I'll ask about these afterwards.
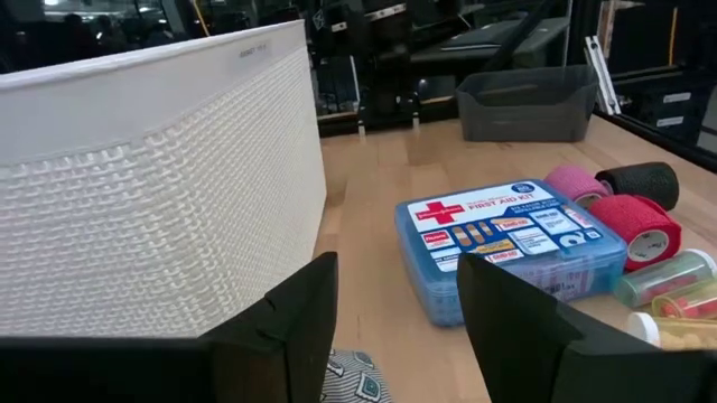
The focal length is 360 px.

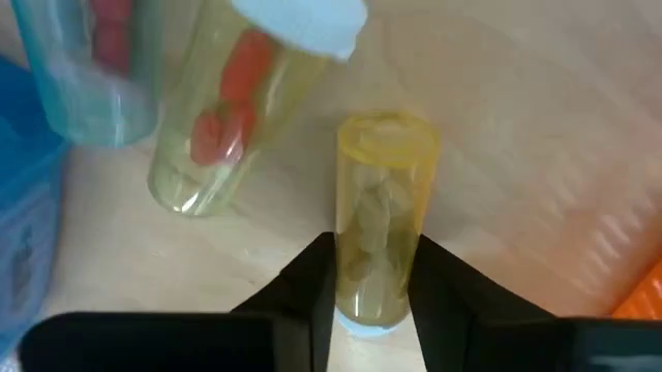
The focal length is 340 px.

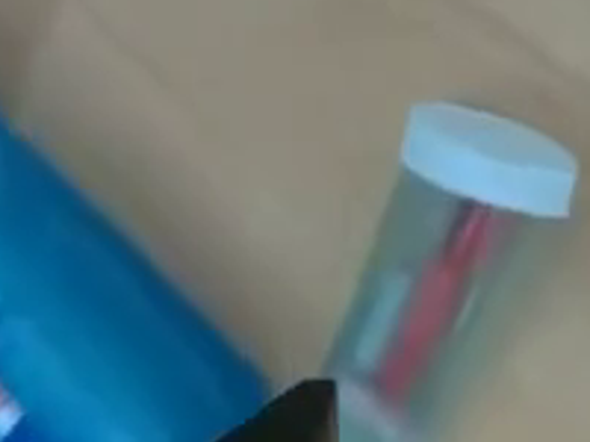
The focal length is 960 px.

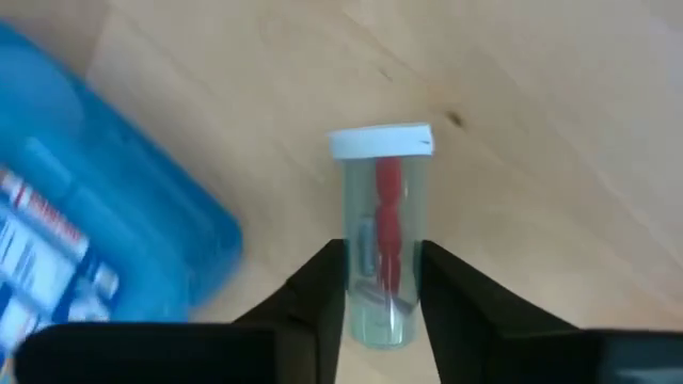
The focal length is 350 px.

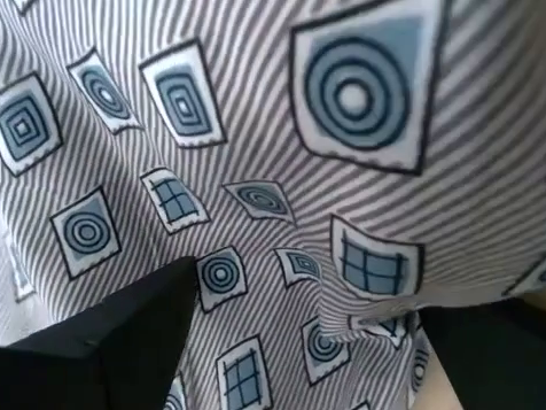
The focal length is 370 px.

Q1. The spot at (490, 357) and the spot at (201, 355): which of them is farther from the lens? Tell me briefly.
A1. The spot at (201, 355) is further.

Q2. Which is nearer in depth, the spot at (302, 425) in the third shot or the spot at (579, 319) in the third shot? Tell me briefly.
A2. Going with the spot at (302, 425) in the third shot.

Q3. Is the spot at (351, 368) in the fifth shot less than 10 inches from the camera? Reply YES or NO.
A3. YES

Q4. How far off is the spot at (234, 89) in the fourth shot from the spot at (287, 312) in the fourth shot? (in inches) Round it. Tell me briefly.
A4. Straight line: 4 inches.

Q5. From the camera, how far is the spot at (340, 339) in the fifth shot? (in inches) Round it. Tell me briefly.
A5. Depth: 4 inches.

